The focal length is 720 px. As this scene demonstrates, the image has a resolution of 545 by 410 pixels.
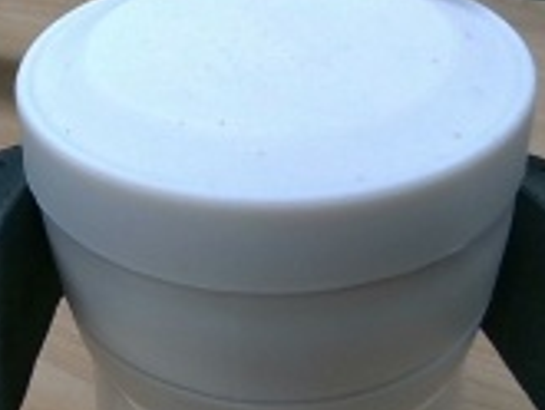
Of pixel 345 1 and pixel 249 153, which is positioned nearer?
pixel 249 153

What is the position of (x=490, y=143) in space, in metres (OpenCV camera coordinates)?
(0.020, -0.006, 0.069)

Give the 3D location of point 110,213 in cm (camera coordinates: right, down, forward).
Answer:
(-1.5, 0.1, 6.6)

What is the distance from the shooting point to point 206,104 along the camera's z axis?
7.2 cm

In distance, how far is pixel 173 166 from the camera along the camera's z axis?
0.211 ft

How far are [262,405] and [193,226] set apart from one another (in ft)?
0.07

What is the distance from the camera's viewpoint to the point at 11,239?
0.249ft

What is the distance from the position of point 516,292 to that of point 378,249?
32 millimetres

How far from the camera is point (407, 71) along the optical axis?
78mm

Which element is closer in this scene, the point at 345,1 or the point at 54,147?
the point at 54,147

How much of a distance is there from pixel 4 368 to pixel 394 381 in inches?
1.61

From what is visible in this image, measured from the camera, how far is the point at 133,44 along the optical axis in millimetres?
82

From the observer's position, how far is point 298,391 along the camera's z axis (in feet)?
0.24

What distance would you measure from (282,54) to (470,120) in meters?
0.02

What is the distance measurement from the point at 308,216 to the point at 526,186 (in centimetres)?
3.7

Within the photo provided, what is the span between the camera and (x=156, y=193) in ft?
0.21

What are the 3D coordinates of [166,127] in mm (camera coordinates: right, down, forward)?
(-10, -8, 69)

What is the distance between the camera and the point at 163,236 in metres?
0.07

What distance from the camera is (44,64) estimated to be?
7.9 centimetres

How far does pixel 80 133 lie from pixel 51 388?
11.5cm
